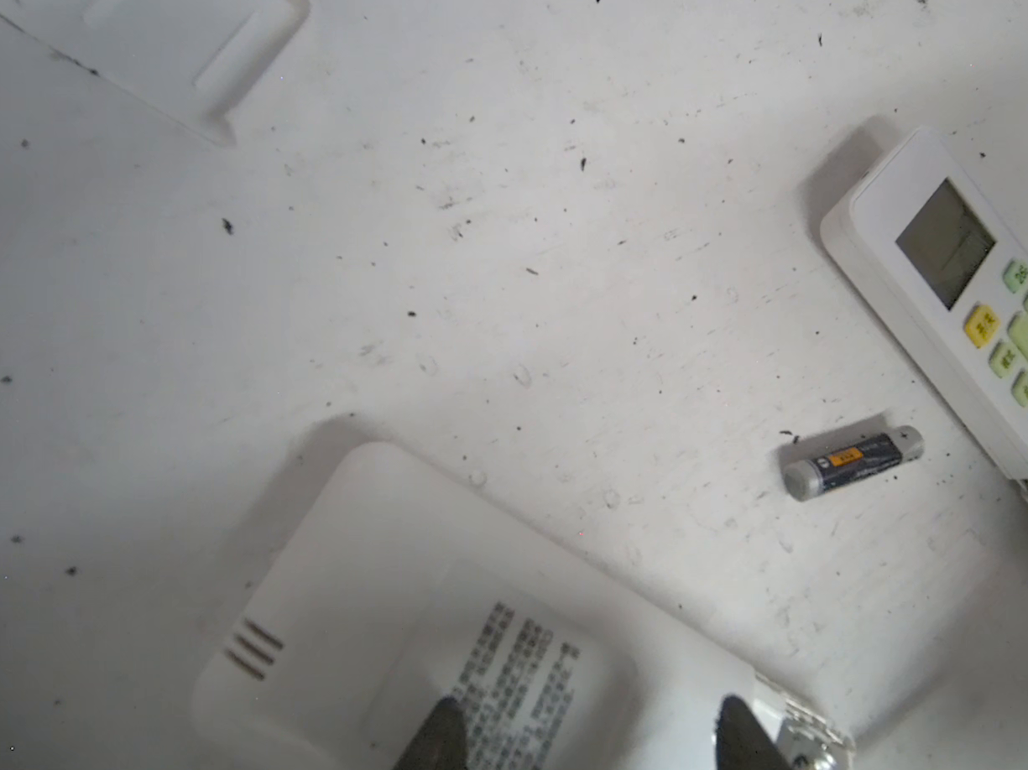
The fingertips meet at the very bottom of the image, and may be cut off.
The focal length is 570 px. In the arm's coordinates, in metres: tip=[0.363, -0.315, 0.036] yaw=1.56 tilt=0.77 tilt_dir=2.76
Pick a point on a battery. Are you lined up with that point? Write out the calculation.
Battery: pixel (889, 449)
Spot straight below the gripper: (562, 711)
Gap right in the picture ≈ 0.097 m
Gap up in the picture ≈ 0.052 m
Picture right, in the arm's axes = (cos(yaw), sin(yaw)) = (cos(1.56), sin(1.56)) = (0.011, 1.000)
Picture up, in the arm's axes = (-sin(yaw), cos(yaw)) = (-1.000, 0.011)
Move = gap right × picture right + gap up × picture up = 0.097 × (0.011, 1.000) + 0.052 × (-1.000, 0.011) = (-0.051, 0.098) m
Target = tip + move = (0.363, -0.315) + (-0.051, 0.098) = (0.312, -0.217) m
Distance to move = √((-0.051)² + 0.098²) = 0.110 m
Lined up (within 0.02 m)? 0.110 ≥ 0.02, so no
